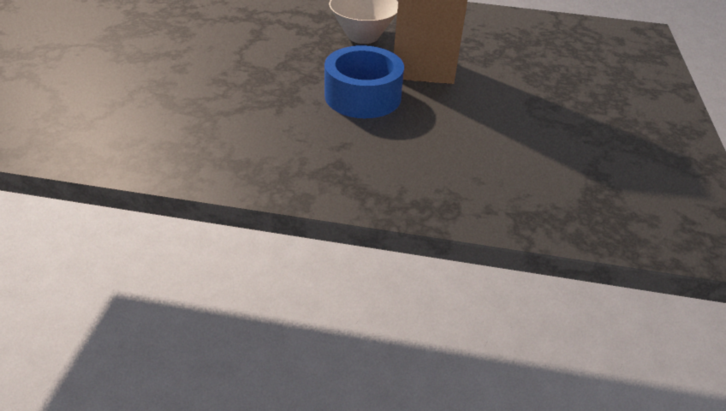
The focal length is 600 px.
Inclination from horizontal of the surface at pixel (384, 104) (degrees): 90
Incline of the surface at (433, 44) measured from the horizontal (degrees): 90
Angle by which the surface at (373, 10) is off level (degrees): 60
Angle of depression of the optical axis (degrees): 42
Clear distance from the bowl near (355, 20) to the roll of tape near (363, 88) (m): 0.069
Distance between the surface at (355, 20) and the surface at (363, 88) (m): 0.175
